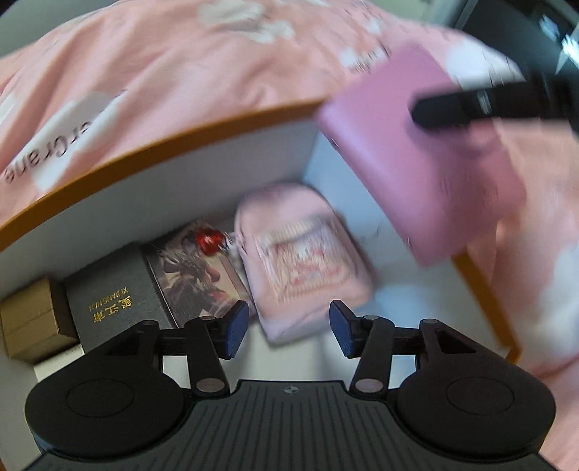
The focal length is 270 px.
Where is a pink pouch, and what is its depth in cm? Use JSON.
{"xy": [302, 262], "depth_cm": 18.6}
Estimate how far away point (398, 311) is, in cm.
18.2
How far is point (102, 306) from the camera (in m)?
0.138
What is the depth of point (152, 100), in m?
0.213
